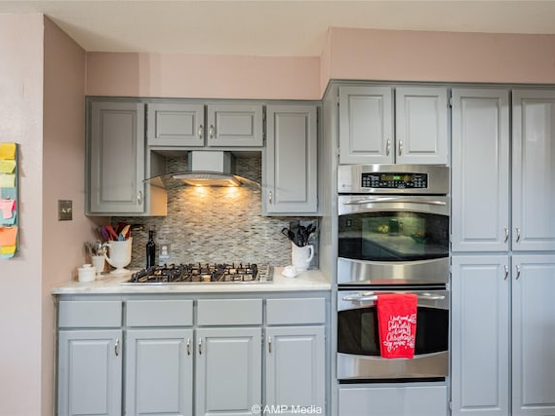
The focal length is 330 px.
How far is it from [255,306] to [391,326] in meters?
0.85

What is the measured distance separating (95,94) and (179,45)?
722mm

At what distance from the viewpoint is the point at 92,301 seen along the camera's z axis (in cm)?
209

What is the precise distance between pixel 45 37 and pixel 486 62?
9.17ft

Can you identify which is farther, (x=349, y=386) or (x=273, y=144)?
(x=273, y=144)

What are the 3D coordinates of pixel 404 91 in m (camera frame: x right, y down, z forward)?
(0.82, -0.75, 2.10)

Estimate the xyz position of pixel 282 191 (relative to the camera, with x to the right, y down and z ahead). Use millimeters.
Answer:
(39, -124, 2471)

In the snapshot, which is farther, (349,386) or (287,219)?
(287,219)

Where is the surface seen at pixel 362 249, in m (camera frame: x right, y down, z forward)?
(0.54, 0.26, 2.06)

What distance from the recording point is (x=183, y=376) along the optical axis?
2086 millimetres

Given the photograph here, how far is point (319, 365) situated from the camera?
2102 mm

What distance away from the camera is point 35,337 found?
199 cm

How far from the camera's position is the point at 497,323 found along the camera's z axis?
2098mm

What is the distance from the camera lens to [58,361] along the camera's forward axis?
2.08 m

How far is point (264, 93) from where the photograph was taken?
249cm

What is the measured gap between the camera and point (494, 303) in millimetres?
2099

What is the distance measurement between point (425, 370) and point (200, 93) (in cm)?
245

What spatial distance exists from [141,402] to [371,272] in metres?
1.65

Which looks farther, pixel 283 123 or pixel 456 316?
pixel 283 123

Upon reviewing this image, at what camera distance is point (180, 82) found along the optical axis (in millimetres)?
2475

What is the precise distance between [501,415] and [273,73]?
9.24ft
